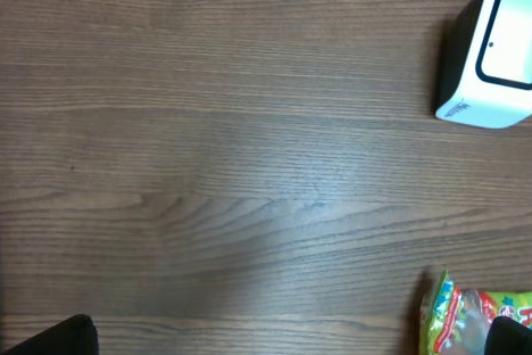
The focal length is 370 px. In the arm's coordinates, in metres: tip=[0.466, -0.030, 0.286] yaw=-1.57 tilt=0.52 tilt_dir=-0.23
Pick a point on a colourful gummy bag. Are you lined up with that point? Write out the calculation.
Colourful gummy bag: at (459, 313)
Spot straight below the gripper: (249, 251)
Gap right in the image ~ 0.221 m
Gap up in the image ~ -0.064 m
Image right, in the arm's axes = (cos(yaw), sin(yaw)) = (cos(-1.57), sin(-1.57)) = (0.001, -1.000)
Image up, in the arm's axes = (-sin(yaw), cos(yaw)) = (1.000, 0.001)
Move = gap right * image right + gap up * image up = 0.221 * (0.001, -1.000) + (-0.064) * (1.000, 0.001) = (-0.064, -0.221) m
Goal = tip + move = (0.466, -0.030) + (-0.064, -0.221) = (0.402, -0.251) m
Distance to move = sqrt((-0.064)**2 + (-0.221)**2) = 0.230 m
Lined up (within 0.02 m)? 0.230 >= 0.02, so no
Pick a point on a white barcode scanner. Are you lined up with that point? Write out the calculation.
White barcode scanner: at (507, 35)
Spot straight below the gripper: (249, 251)
Gap right in the image ~ 0.232 m
Gap up in the image ~ 0.204 m
Image right, in the arm's axes = (cos(yaw), sin(yaw)) = (cos(-1.57), sin(-1.57)) = (0.001, -1.000)
Image up, in the arm's axes = (-sin(yaw), cos(yaw)) = (1.000, 0.001)
Move = gap right * image right + gap up * image up = 0.232 * (0.001, -1.000) + 0.204 * (1.000, 0.001) = (0.204, -0.232) m
Goal = tip + move = (0.466, -0.030) + (0.204, -0.232) = (0.670, -0.262) m
Distance to move = sqrt(0.204**2 + (-0.232)**2) = 0.309 m
Lined up (within 0.02 m)? 0.309 >= 0.02, so no
